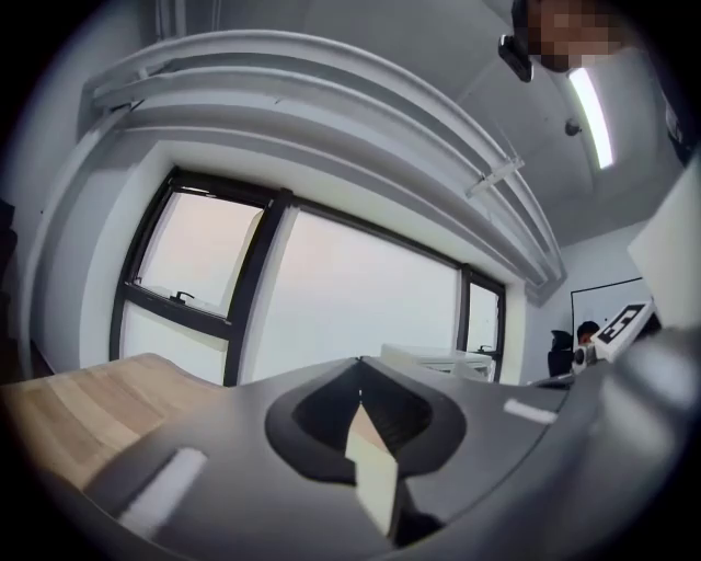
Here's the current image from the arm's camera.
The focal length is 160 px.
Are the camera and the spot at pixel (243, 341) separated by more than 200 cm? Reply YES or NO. NO.
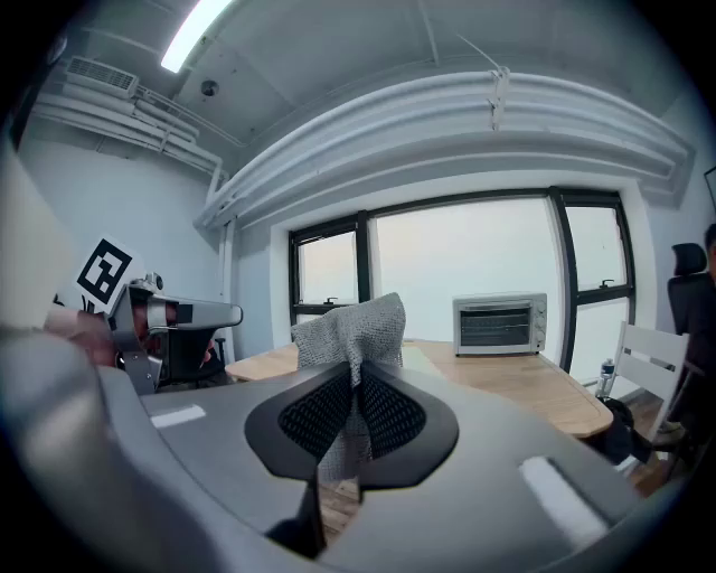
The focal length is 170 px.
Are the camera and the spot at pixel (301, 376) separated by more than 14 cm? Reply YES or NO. NO.
